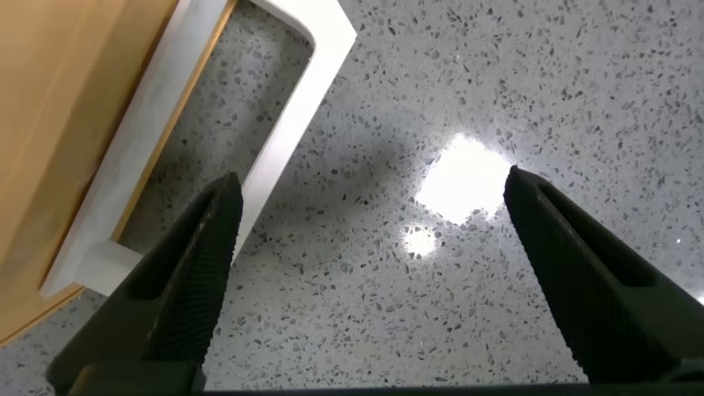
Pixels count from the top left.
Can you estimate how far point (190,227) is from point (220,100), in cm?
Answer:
roughly 10.2 centimeters
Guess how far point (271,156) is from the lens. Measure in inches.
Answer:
roughly 5.5 inches
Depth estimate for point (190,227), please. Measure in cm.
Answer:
roughly 9.1 centimeters
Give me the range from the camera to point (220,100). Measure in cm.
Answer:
roughly 17.4 centimeters
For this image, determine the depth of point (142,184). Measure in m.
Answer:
roughly 0.169 meters
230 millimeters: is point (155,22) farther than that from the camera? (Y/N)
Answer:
N
